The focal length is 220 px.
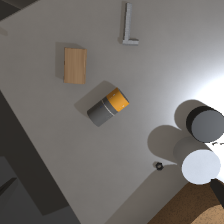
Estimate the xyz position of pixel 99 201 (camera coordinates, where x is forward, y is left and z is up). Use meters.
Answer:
(0.334, 0.018, -0.135)

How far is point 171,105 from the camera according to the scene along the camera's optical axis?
0.969ft

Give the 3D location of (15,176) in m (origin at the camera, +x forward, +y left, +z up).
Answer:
(1.157, 0.505, -0.335)

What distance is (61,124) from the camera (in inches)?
11.99

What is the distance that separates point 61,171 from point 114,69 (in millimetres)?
166

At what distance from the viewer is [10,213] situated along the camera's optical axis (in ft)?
3.988

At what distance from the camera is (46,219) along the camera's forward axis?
4.009ft

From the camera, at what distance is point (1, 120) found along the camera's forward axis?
1.082 meters

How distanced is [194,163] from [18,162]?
1.064m

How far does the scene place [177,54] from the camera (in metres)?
0.279

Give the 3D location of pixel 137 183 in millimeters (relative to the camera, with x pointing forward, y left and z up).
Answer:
(326, -38, -104)

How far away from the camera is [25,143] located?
110.9cm

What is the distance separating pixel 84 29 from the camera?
0.273 metres

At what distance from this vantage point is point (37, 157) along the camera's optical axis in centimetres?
112.8

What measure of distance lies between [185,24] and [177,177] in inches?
8.22
